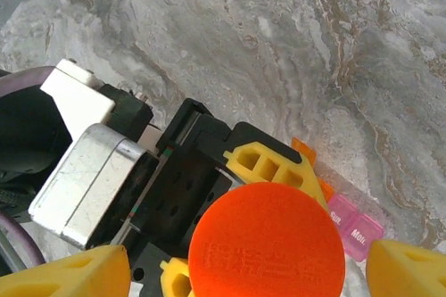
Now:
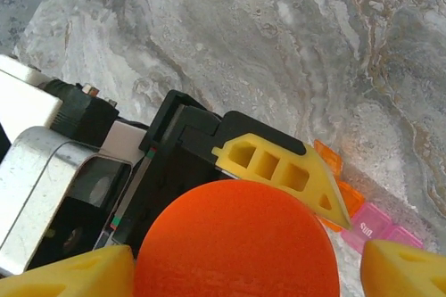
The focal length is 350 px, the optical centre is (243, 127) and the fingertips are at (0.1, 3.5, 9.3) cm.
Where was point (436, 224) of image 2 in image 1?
[394, 213]
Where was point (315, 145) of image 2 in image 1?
[292, 145]
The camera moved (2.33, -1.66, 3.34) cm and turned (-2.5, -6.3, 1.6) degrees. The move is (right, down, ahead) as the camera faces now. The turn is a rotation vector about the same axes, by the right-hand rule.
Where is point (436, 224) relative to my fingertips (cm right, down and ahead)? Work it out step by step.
Same point in image 1: (394, 213)
Lens distortion: small
With the camera's turn undone = (394, 213) rotated by (2.5, 6.3, -1.6) degrees = (443, 196)
Disparity in y = 196 - 224 = -28 px
Pixels from centre = 196 - 127 = 69 px
Depth = (focal length * move down - pixels from centre * move ahead) / disparity = (350 * (-1.66) - 69 * 3.34) / (-28) = (-581 - 230.46) / (-28) = -811.46 / (-28) = 29.0 cm
Right of the camera: about 16.2 cm
Down from the camera: about 8.2 cm
Offset = (right, down, depth) - fingertips = (16.2, 8.2, 29.0) - (0.1, 3.5, 9.3) = (16.1, 4.7, 19.7) cm
Between the fingers? no
